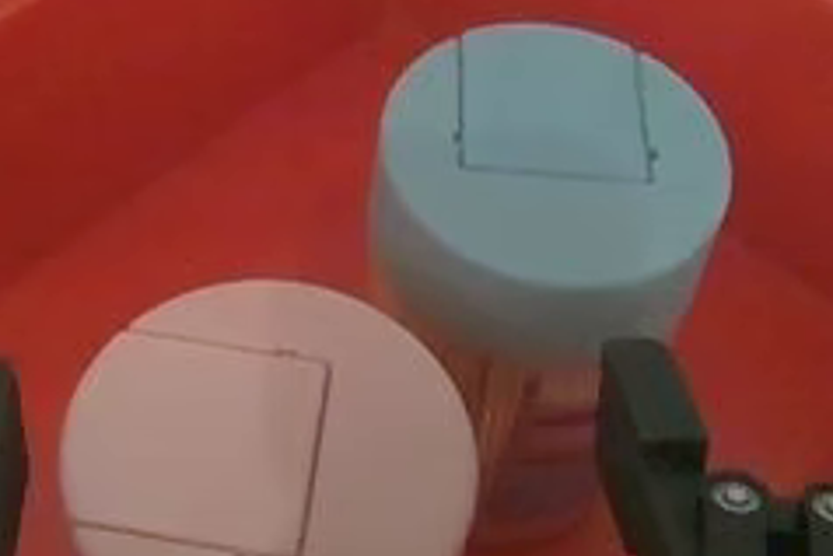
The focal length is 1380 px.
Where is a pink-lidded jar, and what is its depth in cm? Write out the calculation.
Pixel: (267, 477)
Opposite edges: (65, 506), (475, 458)
Span in the image = sqrt((475 - 65)^2 + (506 - 458)^2) = 413 px
Physical span: about 4.7 cm
Depth = focal length * physical span / span in the image = 1380 * 4.7 / 413 = 15.7 cm
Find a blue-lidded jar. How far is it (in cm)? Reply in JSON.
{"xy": [551, 155], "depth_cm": 19.4}
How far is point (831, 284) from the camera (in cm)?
26.2
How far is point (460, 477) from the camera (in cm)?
15.6
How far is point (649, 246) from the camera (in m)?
0.18
